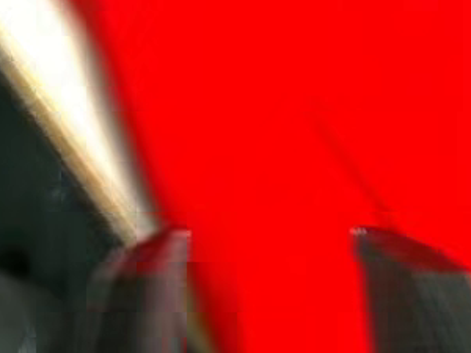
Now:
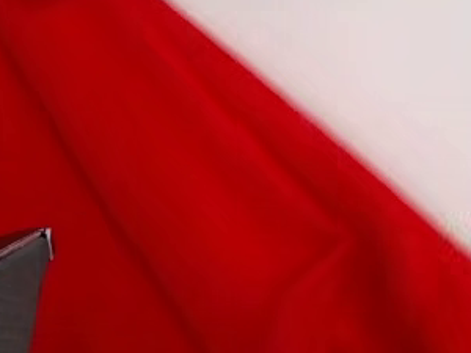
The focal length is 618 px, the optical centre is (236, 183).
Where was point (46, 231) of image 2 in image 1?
on the gripper
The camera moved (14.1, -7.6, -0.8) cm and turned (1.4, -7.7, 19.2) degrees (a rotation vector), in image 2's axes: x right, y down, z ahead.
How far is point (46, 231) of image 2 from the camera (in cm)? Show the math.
Match in image 1: it moves with the camera, so can't triangulate
Estimated depth ≈ 9.9 cm
